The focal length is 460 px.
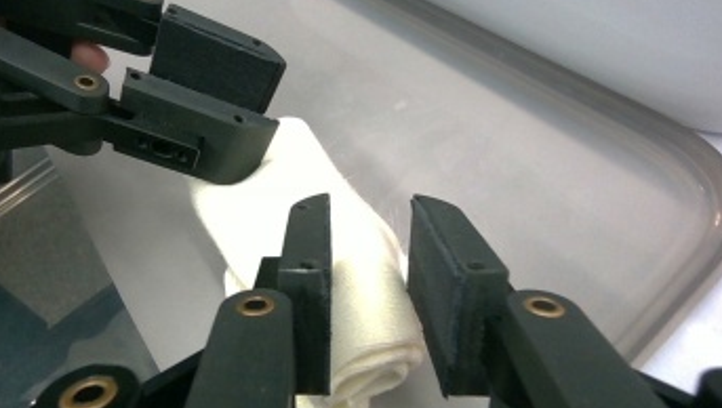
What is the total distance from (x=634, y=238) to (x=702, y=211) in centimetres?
2.2

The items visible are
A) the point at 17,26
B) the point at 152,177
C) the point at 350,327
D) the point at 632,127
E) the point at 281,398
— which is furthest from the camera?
the point at 152,177

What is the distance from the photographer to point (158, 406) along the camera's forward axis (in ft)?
0.196

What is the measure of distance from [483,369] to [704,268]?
96 millimetres

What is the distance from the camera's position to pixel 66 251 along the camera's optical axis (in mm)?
170

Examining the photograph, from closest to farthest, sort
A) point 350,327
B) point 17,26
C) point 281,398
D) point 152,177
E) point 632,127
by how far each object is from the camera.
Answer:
point 281,398
point 350,327
point 17,26
point 632,127
point 152,177

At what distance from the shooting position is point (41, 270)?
167 mm

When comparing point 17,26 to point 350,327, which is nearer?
point 350,327

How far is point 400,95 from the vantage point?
7.40 inches

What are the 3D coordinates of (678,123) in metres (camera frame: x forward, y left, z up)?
(0.158, -0.105, 0.027)

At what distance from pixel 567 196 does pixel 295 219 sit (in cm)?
10.3

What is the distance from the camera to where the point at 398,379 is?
97mm

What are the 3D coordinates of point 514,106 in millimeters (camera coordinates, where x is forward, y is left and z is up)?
(177, -58, 37)

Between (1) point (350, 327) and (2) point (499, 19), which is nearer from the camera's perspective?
(1) point (350, 327)

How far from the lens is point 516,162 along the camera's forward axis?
16.3cm

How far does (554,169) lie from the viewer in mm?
160

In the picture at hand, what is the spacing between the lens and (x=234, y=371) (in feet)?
0.179

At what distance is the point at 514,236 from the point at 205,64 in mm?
112

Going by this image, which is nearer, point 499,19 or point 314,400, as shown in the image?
point 314,400

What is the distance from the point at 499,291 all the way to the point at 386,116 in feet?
0.393

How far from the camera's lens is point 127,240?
0.169 meters

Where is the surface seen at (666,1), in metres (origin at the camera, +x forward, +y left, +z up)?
(0.132, -0.084, 0.056)

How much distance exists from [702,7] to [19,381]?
0.233 m
